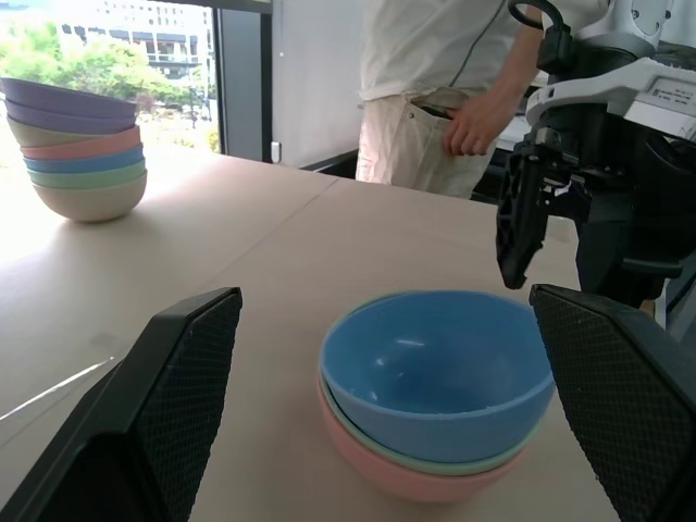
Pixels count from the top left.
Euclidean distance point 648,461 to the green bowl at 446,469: 151 mm
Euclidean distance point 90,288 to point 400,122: 695 mm
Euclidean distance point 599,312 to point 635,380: 14 mm
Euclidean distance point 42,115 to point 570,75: 517 mm
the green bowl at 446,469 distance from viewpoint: 198 mm
